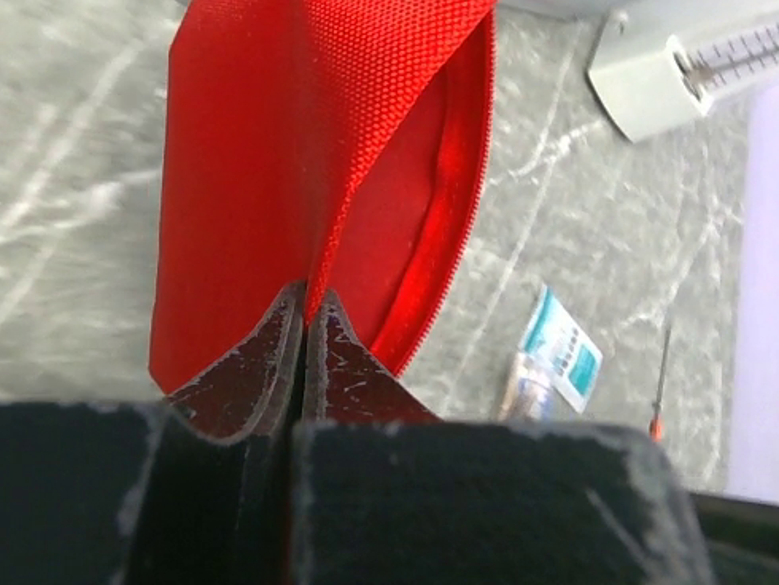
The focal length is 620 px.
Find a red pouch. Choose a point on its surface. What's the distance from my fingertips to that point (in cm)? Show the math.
Where the fingertips would meet: pixel (313, 300), depth ≈ 14.9 cm
Red pouch: pixel (331, 80), depth ≈ 11.9 cm
Ahead = object depth - fingertip depth = 11.9 - 14.9 = -3.0 cm
Right of the fingertips ≈ 0.5 cm
Down from the fingertips ≈ -4.6 cm
Straight-line distance = √(ahead² + right² + down²) = √((-3.0)² + 0.5² + (-4.6)²) = 5.5 cm
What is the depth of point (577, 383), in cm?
50.6
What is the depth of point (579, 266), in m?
0.52
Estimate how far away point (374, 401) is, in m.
0.08
